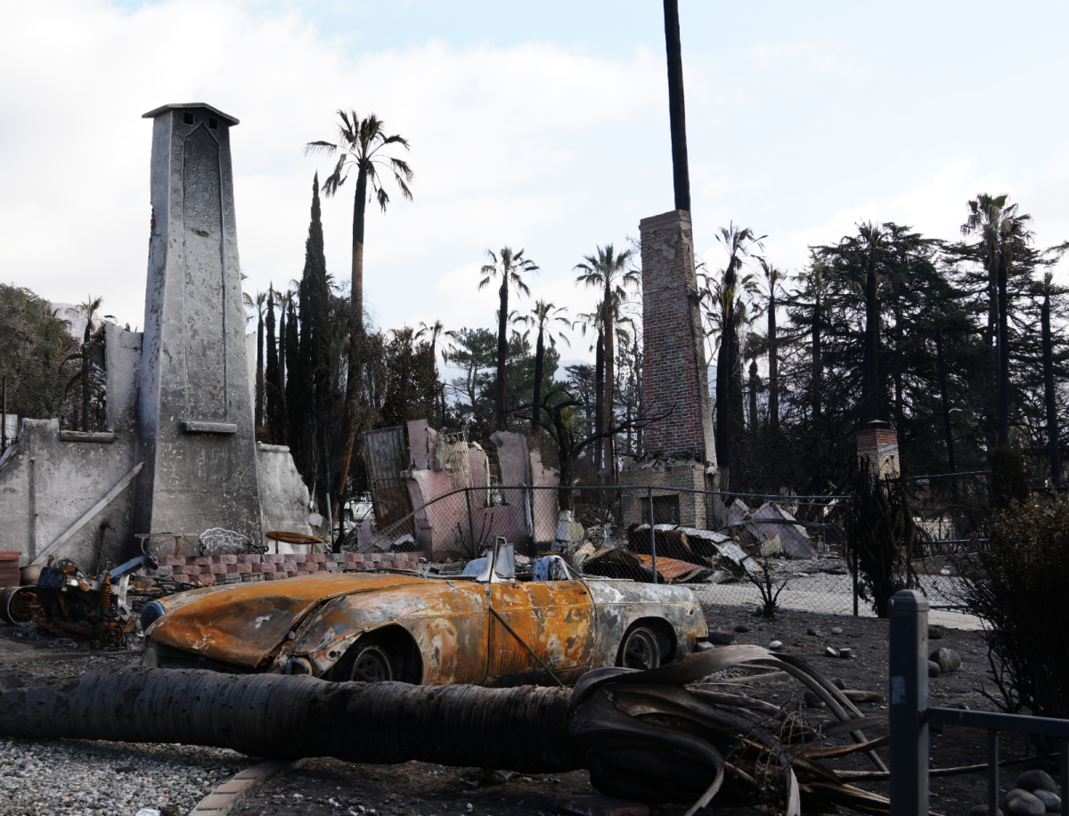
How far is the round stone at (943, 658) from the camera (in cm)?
782.8
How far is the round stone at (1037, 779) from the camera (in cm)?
443.4
